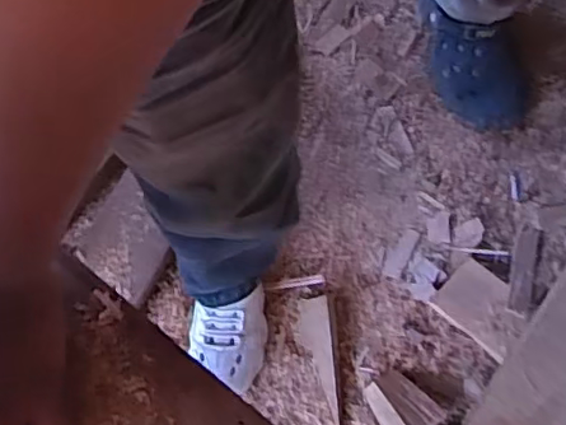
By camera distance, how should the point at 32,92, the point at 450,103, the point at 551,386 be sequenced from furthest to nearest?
1. the point at 450,103
2. the point at 551,386
3. the point at 32,92

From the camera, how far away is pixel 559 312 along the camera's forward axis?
1.16 meters

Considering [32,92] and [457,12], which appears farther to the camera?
[457,12]

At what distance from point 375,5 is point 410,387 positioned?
0.63 metres

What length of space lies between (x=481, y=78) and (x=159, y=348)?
93.4 centimetres

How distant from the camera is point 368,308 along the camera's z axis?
3.863ft

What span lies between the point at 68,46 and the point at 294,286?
3.154 ft

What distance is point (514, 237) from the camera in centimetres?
120.8

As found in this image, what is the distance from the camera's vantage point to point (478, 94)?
3.974 ft

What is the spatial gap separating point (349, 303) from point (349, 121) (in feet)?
0.98

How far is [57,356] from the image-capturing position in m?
0.37

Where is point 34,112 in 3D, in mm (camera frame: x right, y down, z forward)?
(-91, -36, 258)

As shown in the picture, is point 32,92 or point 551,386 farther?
point 551,386

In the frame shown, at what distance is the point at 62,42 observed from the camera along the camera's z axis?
0.24 m

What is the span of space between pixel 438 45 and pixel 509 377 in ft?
1.73

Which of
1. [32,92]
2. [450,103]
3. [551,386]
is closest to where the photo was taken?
[32,92]

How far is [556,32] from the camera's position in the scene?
1.30m

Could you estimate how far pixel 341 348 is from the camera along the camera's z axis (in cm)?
117.0

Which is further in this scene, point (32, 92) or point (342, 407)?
point (342, 407)

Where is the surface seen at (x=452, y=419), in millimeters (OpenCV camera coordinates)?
(245, 305, 1152)

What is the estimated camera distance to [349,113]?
4.101 feet

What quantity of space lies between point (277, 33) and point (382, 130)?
0.77m

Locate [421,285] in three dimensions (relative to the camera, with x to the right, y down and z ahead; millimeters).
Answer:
(209, 111, 1179)
